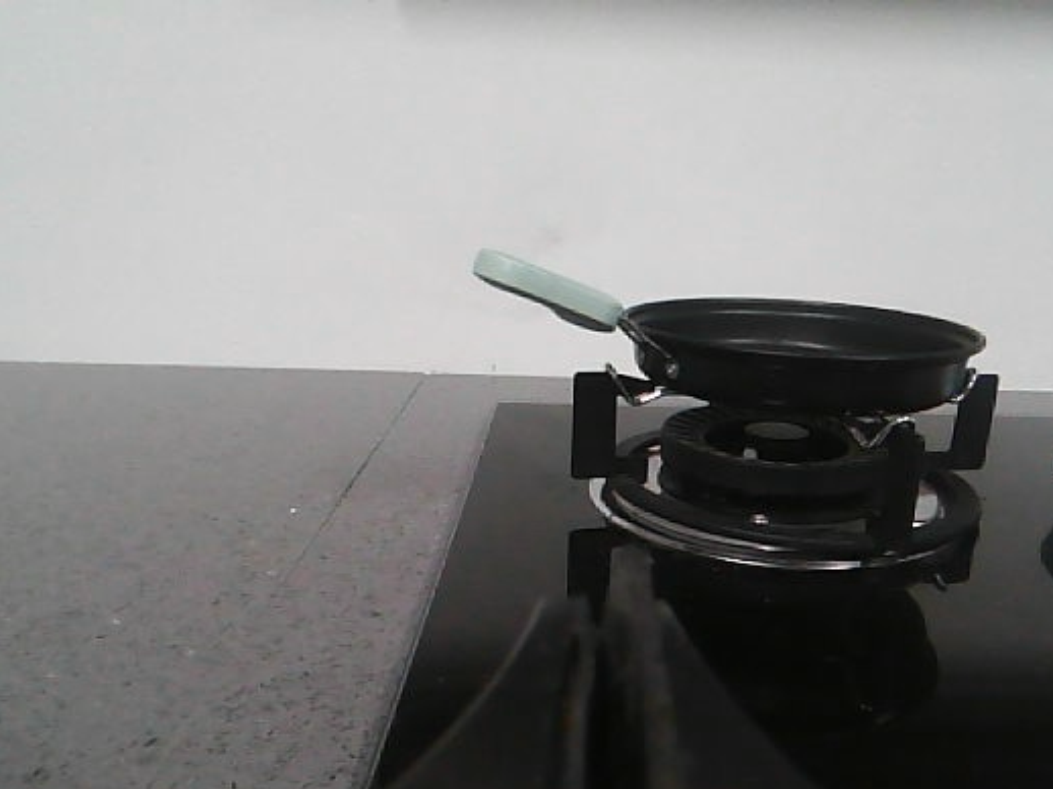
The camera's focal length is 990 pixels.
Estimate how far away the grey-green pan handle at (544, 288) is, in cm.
39.0
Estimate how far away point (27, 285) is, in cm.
71.8
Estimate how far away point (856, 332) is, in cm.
52.5
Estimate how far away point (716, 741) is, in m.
0.09
